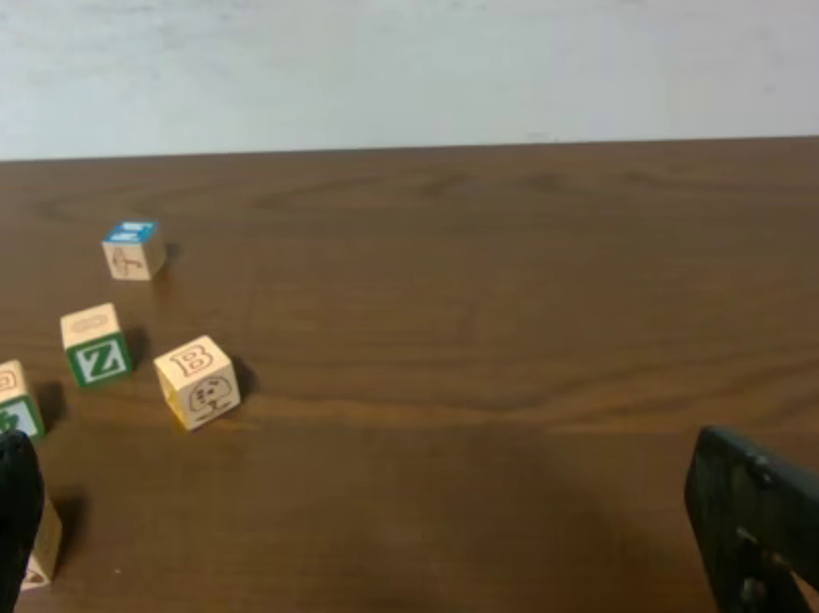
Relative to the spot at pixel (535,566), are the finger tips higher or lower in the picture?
higher
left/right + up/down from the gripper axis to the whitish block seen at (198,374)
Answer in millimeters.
76 millimeters to the left, then 118 millimeters down
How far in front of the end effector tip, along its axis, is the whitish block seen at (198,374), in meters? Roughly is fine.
0.19 meters
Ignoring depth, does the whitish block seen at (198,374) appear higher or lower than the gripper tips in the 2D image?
higher
